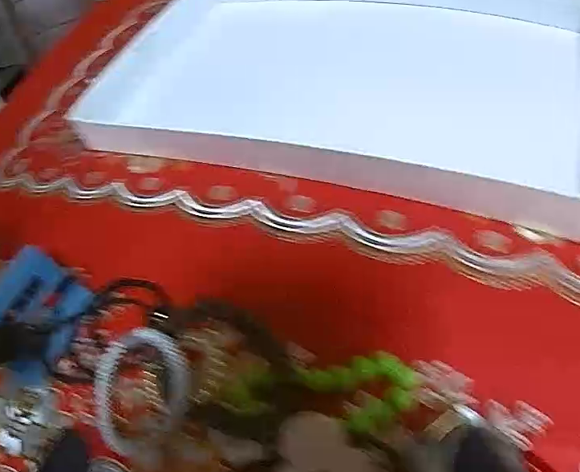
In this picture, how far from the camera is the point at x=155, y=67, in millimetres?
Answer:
379
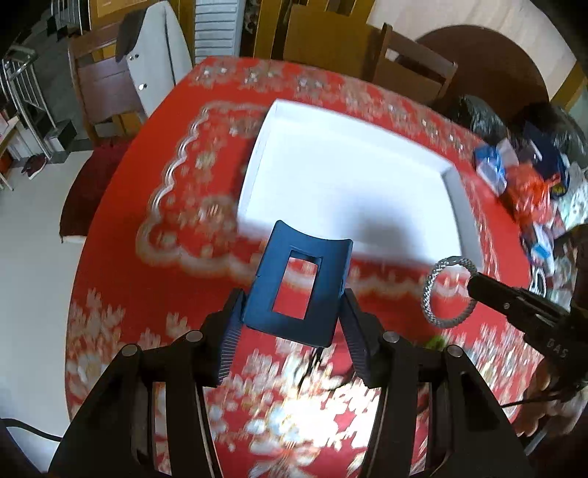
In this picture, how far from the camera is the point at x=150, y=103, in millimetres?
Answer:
566
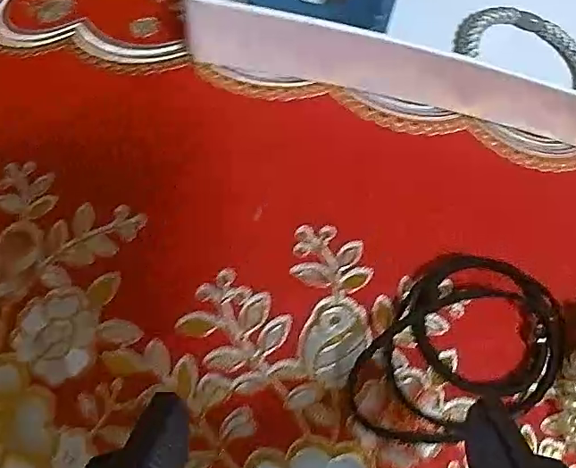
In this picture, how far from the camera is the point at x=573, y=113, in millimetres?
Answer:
170
